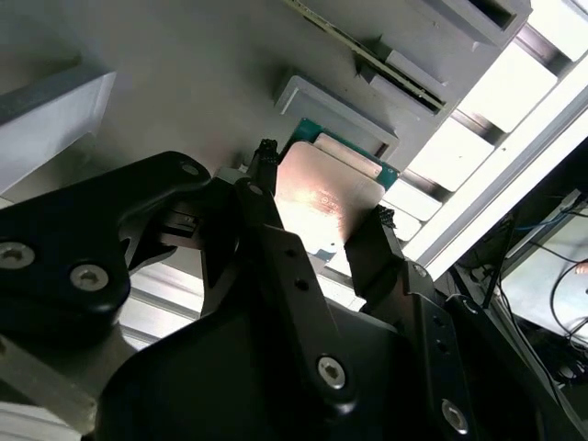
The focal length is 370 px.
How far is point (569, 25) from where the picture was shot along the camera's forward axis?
0.517ft

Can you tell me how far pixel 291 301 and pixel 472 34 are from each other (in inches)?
5.29

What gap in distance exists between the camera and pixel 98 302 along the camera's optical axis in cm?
6.0

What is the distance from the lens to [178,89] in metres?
0.164

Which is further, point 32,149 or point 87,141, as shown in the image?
point 87,141

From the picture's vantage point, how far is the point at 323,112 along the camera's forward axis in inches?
6.30

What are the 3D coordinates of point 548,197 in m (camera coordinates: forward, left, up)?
(1.093, -0.775, 0.066)

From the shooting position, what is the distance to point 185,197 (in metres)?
0.100

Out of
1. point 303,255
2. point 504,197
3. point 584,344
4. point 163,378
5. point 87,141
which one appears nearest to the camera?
point 163,378

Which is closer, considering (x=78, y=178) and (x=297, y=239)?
(x=297, y=239)

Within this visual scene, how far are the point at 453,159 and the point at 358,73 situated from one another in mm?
72

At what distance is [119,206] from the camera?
8.2 centimetres

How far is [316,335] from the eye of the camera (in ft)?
0.223

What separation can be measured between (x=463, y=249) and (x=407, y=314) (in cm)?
15.0

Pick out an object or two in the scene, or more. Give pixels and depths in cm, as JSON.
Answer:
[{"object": "thin memory stick", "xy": [376, 61], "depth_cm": 13.5}]

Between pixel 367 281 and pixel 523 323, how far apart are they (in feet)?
5.408

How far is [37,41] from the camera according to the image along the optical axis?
15.3 centimetres

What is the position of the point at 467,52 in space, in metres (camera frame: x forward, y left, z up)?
(0.156, -0.075, 0.072)
